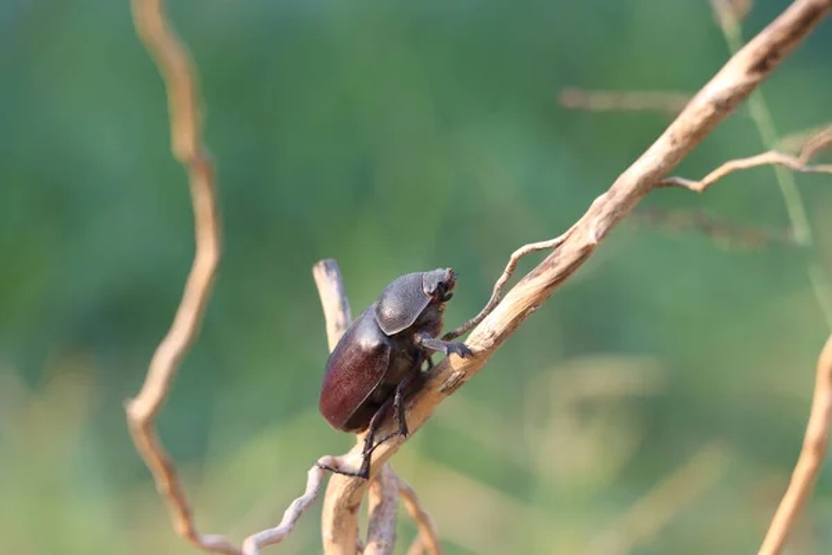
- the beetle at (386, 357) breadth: 1.9 centimeters
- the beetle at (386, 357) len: 5.0 centimeters
